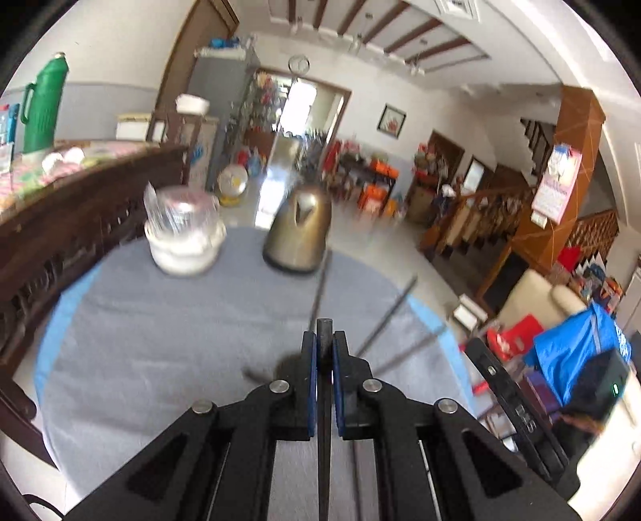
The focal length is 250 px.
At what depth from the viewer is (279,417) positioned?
7.0 centimetres

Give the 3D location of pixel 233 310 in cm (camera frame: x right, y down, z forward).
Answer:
(-16.1, 6.6, 43.7)

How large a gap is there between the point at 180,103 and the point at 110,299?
215.0 cm

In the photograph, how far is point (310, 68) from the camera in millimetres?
3246

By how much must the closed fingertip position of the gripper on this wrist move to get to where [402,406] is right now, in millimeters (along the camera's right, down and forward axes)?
(27, 7, -63)

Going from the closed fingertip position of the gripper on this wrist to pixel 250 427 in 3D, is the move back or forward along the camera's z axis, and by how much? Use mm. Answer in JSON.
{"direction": "back", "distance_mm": 69}

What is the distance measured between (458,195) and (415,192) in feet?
6.787

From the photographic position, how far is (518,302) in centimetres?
140.1

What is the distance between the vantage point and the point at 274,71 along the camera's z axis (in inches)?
126.67

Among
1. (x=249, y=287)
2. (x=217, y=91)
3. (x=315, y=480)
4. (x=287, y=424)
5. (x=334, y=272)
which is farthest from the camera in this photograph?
(x=217, y=91)

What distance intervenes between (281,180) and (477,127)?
4.475m

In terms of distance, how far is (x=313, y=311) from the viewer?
514mm

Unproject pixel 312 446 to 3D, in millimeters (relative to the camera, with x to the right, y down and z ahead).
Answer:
(-10, 226, 268)

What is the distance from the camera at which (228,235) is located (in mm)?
662

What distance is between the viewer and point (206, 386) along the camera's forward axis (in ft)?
0.963

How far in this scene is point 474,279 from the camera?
7.842ft

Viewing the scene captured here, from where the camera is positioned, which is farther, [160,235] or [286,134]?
[286,134]

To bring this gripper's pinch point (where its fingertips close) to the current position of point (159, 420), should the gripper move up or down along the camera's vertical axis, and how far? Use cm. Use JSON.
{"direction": "down", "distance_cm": 14.8}

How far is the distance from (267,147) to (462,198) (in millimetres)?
3394

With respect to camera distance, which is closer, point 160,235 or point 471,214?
point 160,235

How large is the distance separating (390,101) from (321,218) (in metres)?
4.647

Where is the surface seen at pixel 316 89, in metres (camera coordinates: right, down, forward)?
(-0.061, -3.533, 3.698)

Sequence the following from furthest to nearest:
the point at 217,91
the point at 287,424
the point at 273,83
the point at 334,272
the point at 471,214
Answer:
the point at 273,83 > the point at 471,214 > the point at 217,91 > the point at 334,272 > the point at 287,424

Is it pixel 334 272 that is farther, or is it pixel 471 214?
pixel 471 214

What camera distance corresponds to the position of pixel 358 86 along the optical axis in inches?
137.75

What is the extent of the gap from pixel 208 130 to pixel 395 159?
12.147 ft

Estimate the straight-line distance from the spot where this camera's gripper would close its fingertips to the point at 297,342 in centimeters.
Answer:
31.2
